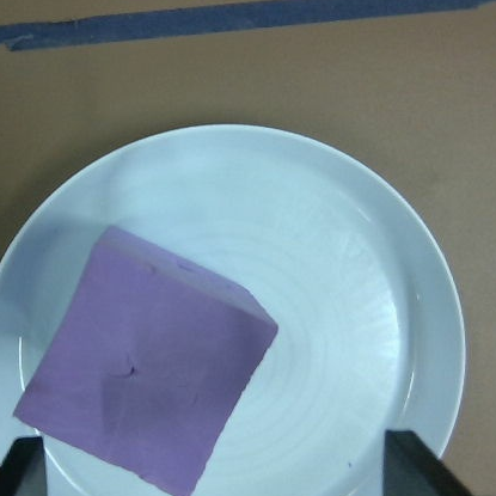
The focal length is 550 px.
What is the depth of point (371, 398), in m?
0.259
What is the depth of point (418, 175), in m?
0.257
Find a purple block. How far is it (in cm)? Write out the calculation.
Position in the image: (144, 378)
Edge pixels: (62, 321), (235, 404)
Span in pixels = √((235 − 62)² + (404 − 321)²) = 192 px
Real span ≈ 7.0 cm
Distance from the camera = focal length × real span / span in pixels = 550 × 7.0 / 192 = 20.1 cm
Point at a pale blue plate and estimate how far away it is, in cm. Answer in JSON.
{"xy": [348, 257], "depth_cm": 25.0}
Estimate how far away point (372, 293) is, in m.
0.253
